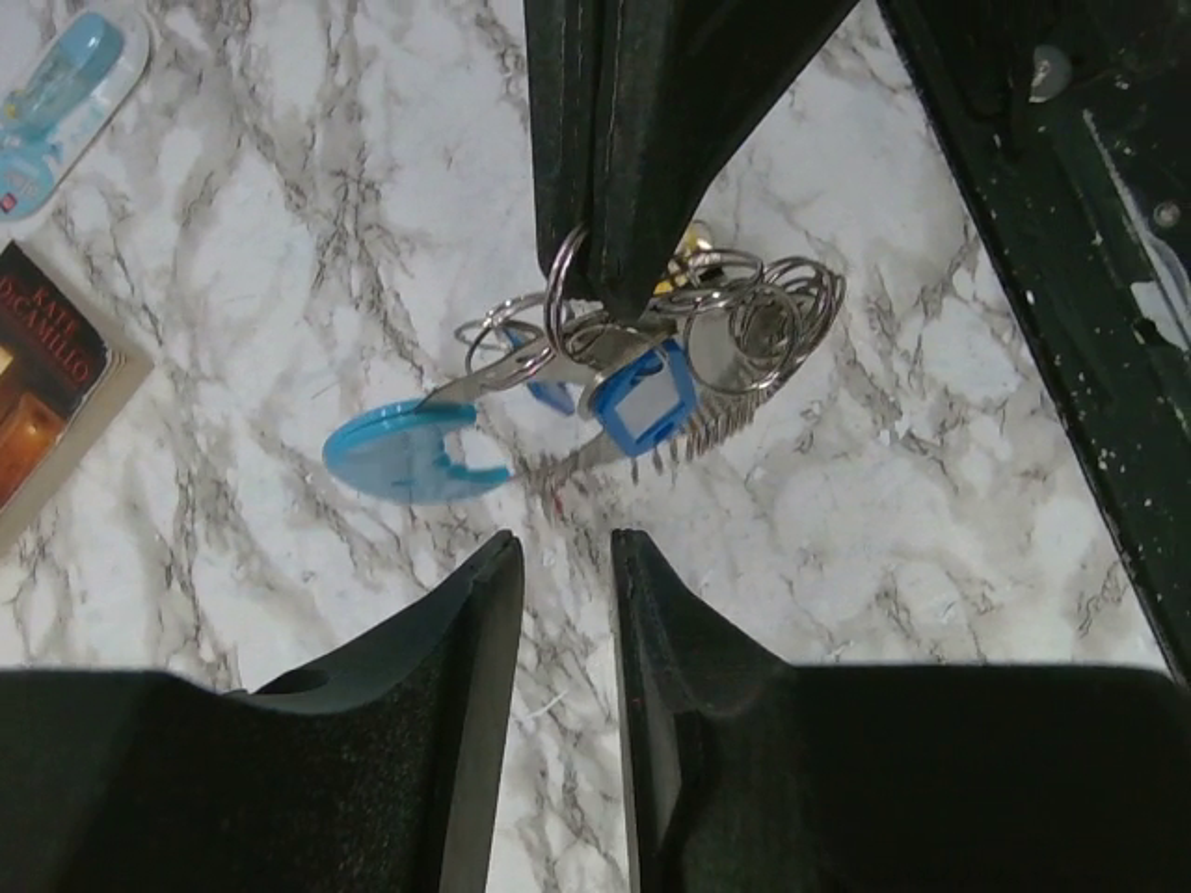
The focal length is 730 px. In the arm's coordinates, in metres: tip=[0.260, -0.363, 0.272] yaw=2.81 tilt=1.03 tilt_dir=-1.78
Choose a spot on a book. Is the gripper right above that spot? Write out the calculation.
Book: pixel (71, 371)
Going straight down, the gripper lands at: (675, 555)
Gap right in the picture ≈ -0.362 m
Gap up in the picture ≈ 0.113 m
Picture right, in the arm's axes = (cos(yaw), sin(yaw)) = (cos(2.81), sin(2.81)) = (-0.946, 0.326)
Picture up, in the arm's axes = (-sin(yaw), cos(yaw)) = (-0.326, -0.946)
Move = gap right × picture right + gap up × picture up = -0.362 × (-0.946, 0.326) + 0.113 × (-0.326, -0.946) = (0.306, -0.225) m
Goal = tip + move = (0.260, -0.363) + (0.306, -0.225) = (0.566, -0.588) m
Distance to move = √(0.306² + (-0.225)²) = 0.380 m
Lined up (within 0.02 m)? 0.380 ≥ 0.02, so no
